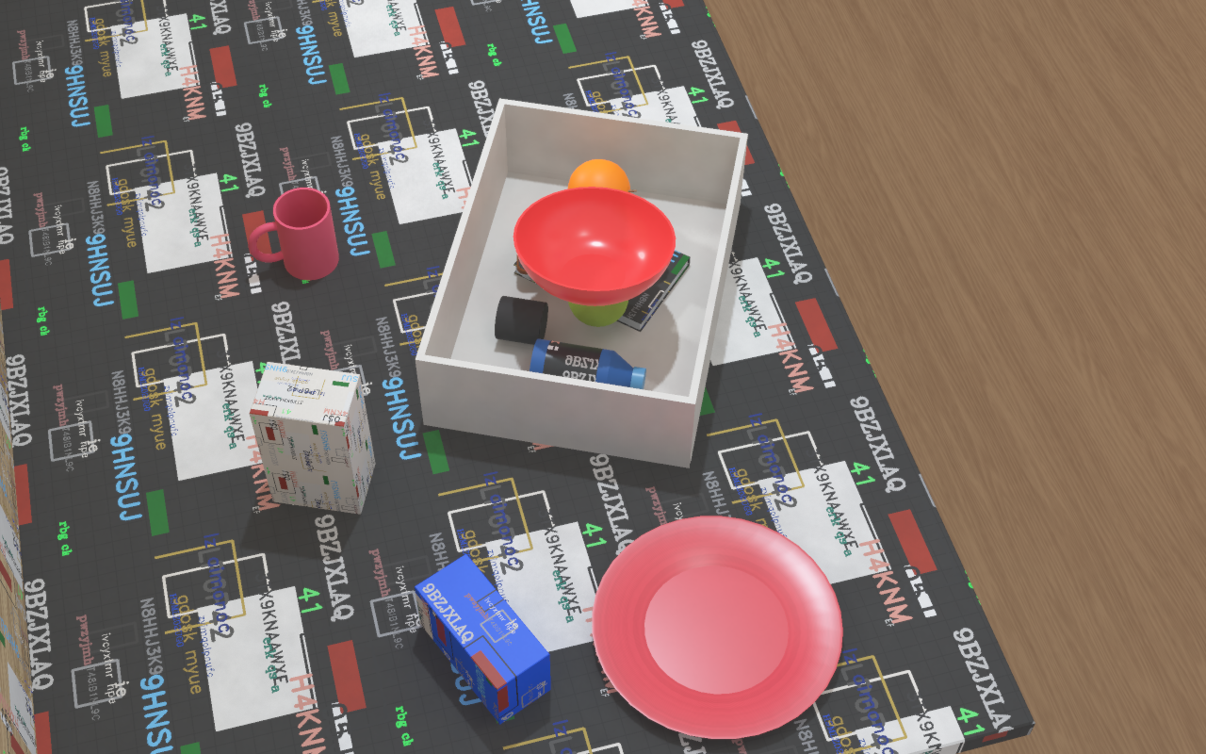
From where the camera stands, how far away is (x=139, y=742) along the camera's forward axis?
5.467 feet

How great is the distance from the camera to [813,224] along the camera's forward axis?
318.4 centimetres

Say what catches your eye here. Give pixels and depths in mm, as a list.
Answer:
- plate [717, 627]: 1744 mm
- box [314, 436]: 1716 mm

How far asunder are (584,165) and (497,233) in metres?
0.147

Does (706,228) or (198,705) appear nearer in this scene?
(198,705)

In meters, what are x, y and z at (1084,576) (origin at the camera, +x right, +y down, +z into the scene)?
(0.776, 0.321, 2.738)

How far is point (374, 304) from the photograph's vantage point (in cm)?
199.8

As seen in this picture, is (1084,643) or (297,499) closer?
(297,499)

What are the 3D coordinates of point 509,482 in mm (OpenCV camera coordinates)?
(-102, 114, 1852)

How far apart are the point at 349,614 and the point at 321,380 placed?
244 millimetres

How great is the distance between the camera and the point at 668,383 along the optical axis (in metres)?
1.930

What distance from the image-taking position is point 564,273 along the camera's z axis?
1908mm

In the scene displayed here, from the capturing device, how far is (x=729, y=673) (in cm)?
171.3

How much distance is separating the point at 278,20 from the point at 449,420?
0.721 meters

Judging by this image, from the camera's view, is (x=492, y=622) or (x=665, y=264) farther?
(x=665, y=264)

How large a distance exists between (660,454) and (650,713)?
1.007ft

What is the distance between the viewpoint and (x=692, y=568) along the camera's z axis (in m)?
1.785

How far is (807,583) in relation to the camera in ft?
5.791
